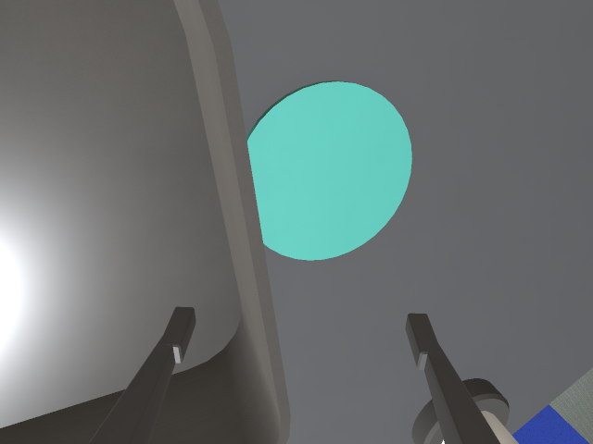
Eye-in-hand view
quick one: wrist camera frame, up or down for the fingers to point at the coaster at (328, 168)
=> up
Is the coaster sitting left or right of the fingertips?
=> right
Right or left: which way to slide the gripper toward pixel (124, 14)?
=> left
